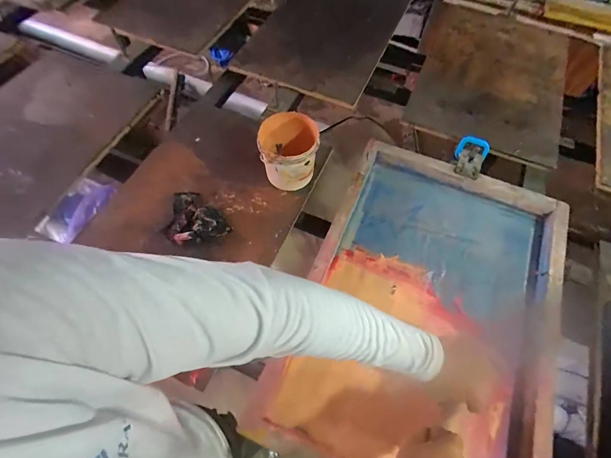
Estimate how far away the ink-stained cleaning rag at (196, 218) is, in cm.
69.4
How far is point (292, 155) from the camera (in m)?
0.661
